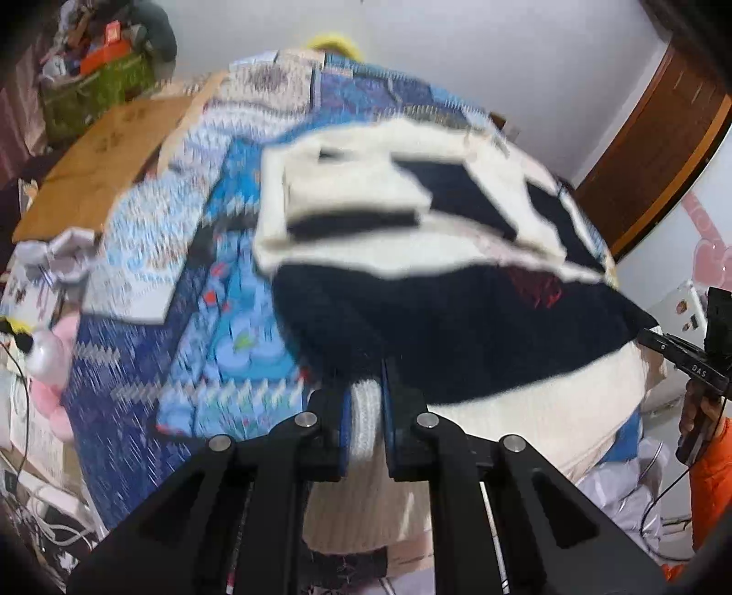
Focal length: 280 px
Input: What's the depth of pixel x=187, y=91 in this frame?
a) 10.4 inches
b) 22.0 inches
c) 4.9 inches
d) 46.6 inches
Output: b
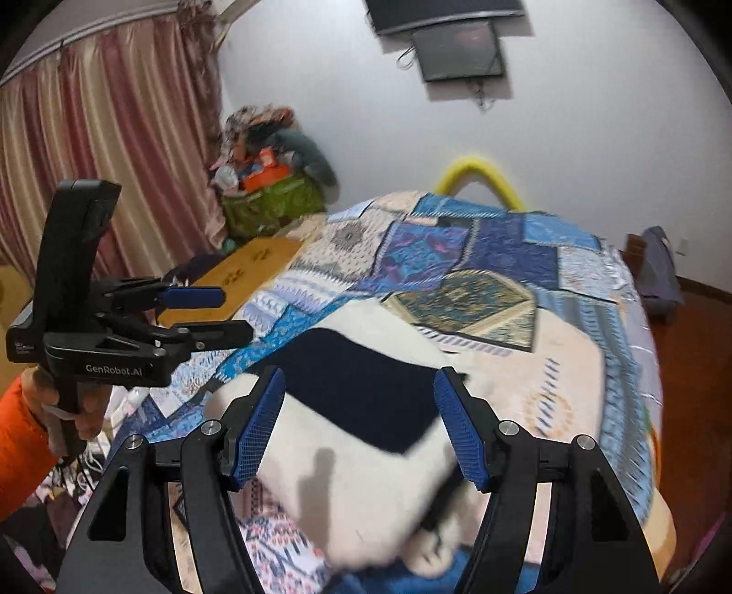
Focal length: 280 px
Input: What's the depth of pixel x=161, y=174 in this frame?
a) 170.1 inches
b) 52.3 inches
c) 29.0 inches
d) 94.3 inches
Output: b
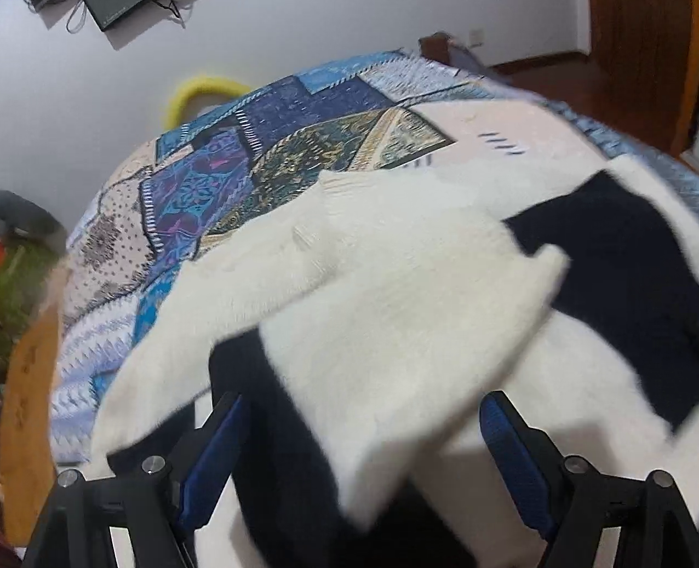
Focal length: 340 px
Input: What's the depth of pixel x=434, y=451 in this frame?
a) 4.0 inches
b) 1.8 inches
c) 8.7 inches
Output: a
